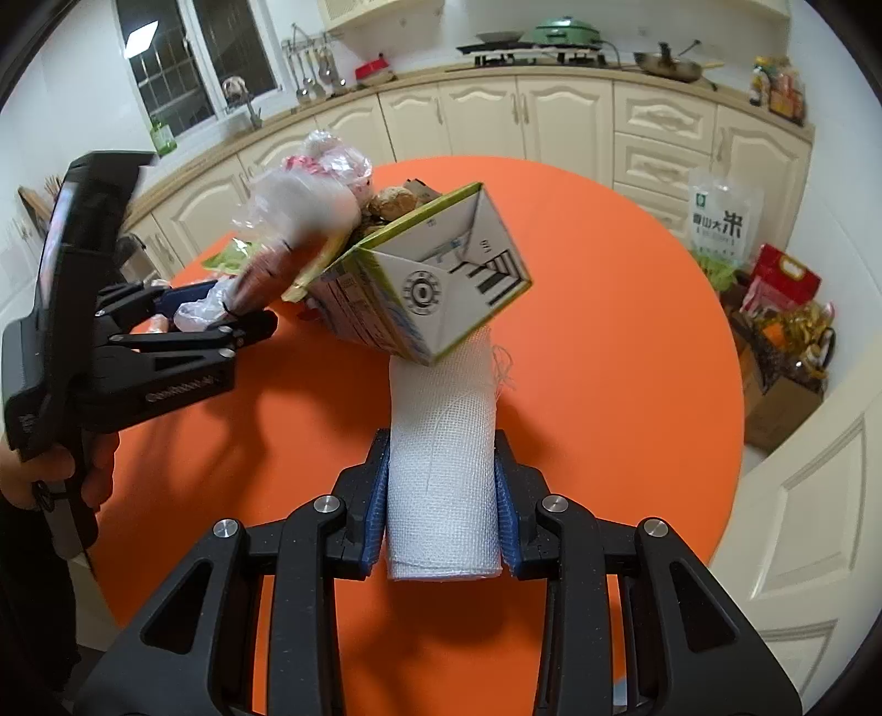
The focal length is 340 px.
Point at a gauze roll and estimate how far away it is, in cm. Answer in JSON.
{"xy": [442, 533], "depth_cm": 8.1}
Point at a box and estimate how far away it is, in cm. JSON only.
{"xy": [418, 284], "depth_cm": 9.0}
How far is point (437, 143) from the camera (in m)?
1.500
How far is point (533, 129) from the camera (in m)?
1.172
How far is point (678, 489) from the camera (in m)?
0.104
